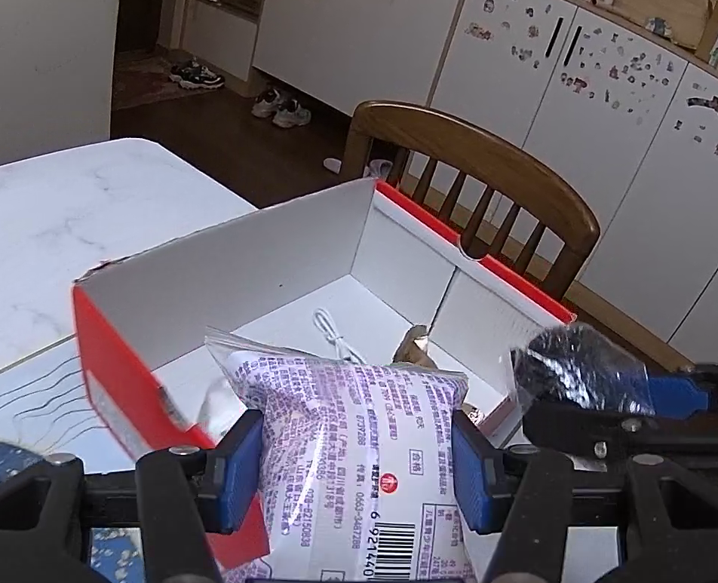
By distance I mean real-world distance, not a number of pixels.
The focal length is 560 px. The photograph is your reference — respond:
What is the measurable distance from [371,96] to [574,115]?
86.0 centimetres

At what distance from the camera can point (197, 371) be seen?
0.411 metres

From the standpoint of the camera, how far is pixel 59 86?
3.746 ft

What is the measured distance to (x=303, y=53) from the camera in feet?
7.754

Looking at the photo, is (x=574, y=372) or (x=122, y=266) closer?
(x=574, y=372)

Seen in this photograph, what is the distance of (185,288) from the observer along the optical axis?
379mm

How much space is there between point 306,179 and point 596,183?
1.123 meters

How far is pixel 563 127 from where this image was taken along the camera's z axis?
70.40 inches

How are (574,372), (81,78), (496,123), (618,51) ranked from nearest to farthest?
(574,372)
(81,78)
(618,51)
(496,123)

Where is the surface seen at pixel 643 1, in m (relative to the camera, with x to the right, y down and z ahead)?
(1.047, -1.061, 1.687)

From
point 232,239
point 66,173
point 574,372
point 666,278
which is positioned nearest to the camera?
point 574,372

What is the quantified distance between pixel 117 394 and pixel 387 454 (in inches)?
9.13

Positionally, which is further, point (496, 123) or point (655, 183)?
point (496, 123)

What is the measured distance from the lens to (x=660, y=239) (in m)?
1.710

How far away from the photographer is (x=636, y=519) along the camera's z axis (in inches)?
2.93

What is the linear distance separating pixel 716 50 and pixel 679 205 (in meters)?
0.562

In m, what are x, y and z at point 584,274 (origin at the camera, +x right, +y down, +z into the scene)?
(0.819, -0.062, 1.950)

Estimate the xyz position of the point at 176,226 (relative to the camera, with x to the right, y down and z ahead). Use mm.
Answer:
(-182, -65, 544)

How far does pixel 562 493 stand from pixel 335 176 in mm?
2283

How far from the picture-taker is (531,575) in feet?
0.203

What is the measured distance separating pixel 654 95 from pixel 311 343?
1.606 meters

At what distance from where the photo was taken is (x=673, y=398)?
0.195 meters

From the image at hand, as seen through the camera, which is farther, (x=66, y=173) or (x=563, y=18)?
(x=563, y=18)
